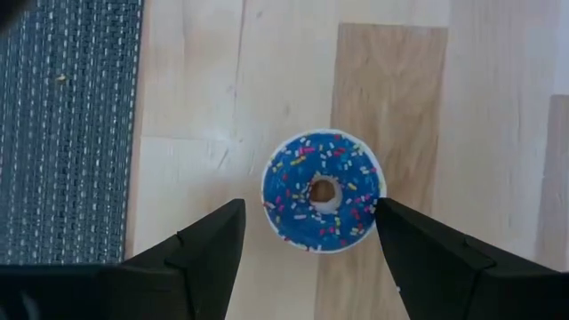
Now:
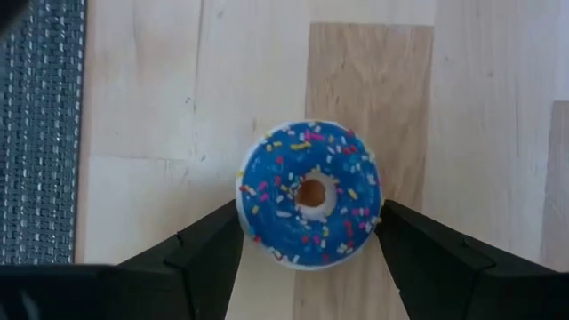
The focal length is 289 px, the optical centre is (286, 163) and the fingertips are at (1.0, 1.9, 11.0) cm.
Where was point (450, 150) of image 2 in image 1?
[459, 138]
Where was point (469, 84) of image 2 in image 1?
[477, 78]
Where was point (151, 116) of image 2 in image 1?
[196, 102]
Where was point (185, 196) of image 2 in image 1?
[224, 174]
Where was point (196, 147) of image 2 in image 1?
[235, 130]
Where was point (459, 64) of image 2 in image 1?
[468, 61]
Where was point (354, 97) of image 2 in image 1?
[375, 89]
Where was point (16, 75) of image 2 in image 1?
[80, 65]
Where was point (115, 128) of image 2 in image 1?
[164, 111]
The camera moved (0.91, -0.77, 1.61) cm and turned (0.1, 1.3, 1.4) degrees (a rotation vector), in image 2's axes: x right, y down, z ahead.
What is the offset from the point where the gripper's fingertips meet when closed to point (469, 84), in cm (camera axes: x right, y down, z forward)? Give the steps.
In image 1: (477, 78)
Lens distortion: small
Without the rotation = (477, 78) rotated by (-0.1, -1.3, -1.4) degrees = (466, 75)
Shift in y = 75 − 84 = -9 px, too small to triangulate
Estimated depth ≈ 10.3 cm
Right of the camera = (x − centre x) × depth / focal length = (469 − 286) × 10.3 / 289 = 6.5 cm
Down from the camera = (y − centre y) × depth / focal length = (84 − 163) × 10.3 / 289 = -2.8 cm
Offset = (right, down, depth) − fingertips = (6.5, -2.8, 10.3) − (1.0, 1.9, 11.0) = (5.5, -4.7, -0.7) cm
Between the fingers? no
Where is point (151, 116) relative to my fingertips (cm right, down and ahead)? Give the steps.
In image 1: (196, 102)
Lens distortion: small
Without the rotation = (196, 102) rotated by (-0.1, -1.3, -1.4) degrees = (187, 104)
Shift in x = 187 − 151 = 36 px
Pixels from centre = 187 − 286 = -99 px
Depth = (focal length × move right − pixels from centre × move ahead) / shift = (289 × 0.91 − (-99) × 1.61) / 36 = (262.99 − (-159.39)) / 36 = 422.38 / 36 = 11.7 cm
Right of the camera = (x − centre x) × depth / focal length = (151 − 286) × 11.7 / 289 = -5.5 cm
Down from the camera = (y − centre y) × depth / focal length = (116 − 163) × 11.7 / 289 = -1.9 cm
Offset = (right, down, depth) − fingertips = (-5.5, -1.9, 11.7) − (1.0, 1.9, 11.0) = (-6.5, -3.8, 0.7) cm
Between the fingers? no
